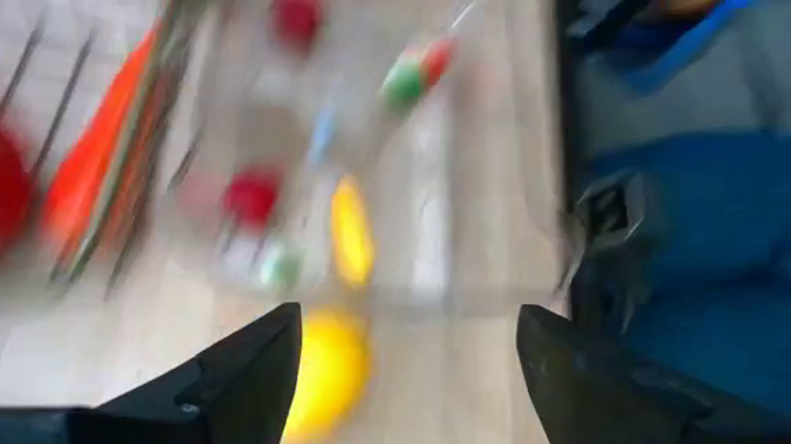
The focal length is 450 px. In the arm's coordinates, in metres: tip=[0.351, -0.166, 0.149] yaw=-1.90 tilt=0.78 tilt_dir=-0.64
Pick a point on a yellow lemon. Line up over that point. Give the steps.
Yellow lemon: at (326, 370)
Where the gripper would land: (309, 375)
Gap right in the picture ~ 0.009 m
Gap up in the picture ~ 0.003 m
Picture right, in the arm's axes = (cos(yaw), sin(yaw)) = (cos(-1.90), sin(-1.90)) = (-0.323, -0.946)
Picture up, in the arm's axes = (-sin(yaw), cos(yaw)) = (0.946, -0.323)
Move = gap right * picture right + gap up * picture up = 0.009 * (-0.323, -0.946) + 0.003 * (0.946, -0.323) = (0.000, -0.009) m
Goal = tip + move = (0.351, -0.166) + (0.000, -0.009) = (0.351, -0.175) m
Distance to move = sqrt(0.000**2 + (-0.009)**2) = 0.009 m
Lined up before moving (within 0.02 m)? 0.009 < 0.02, so yes
